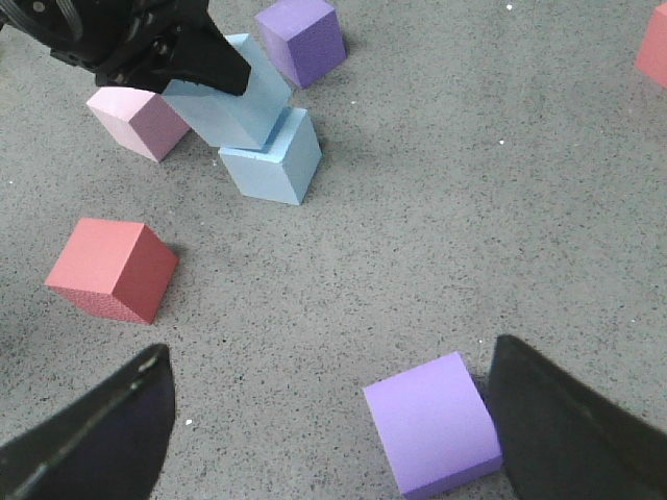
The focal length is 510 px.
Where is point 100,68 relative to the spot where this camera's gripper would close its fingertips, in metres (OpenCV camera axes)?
(-0.135, -0.129, 0.180)

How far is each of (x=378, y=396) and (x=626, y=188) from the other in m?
0.27

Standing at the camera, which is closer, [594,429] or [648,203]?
[594,429]

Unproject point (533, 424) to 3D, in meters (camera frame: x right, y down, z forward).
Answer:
(0.038, 0.035, 0.096)

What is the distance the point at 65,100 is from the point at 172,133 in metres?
0.18

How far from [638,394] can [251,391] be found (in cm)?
25.9

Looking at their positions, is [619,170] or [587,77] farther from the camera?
[587,77]

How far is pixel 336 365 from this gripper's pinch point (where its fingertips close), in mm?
268

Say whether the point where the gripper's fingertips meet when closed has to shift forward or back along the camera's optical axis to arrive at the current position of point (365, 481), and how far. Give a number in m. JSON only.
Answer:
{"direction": "forward", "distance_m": 0.217}

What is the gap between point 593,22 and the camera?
0.51 m

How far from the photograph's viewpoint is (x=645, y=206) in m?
0.39

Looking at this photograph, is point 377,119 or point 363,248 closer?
point 363,248

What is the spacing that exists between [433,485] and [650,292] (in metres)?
0.21

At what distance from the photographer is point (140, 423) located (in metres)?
0.10

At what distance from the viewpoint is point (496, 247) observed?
40.1 cm

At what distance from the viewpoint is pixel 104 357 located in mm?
418

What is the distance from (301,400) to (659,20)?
0.41 m

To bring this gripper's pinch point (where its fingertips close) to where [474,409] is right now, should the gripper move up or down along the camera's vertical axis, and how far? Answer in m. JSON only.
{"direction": "down", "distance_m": 0.063}

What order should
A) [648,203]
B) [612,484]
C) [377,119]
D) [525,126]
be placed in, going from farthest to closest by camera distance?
[377,119] → [525,126] → [648,203] → [612,484]

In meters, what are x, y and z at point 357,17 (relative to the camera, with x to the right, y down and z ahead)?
(0.031, -0.248, 0.580)

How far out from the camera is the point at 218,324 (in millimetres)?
413

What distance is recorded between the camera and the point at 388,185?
452 mm

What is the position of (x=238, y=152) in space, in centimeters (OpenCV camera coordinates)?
(-7.5, -7.0, 42.0)

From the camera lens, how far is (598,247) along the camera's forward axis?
0.39 metres

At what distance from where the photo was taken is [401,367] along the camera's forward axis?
14.44 inches

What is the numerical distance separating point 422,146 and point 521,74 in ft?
0.40

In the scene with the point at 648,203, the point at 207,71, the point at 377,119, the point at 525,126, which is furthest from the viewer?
the point at 377,119
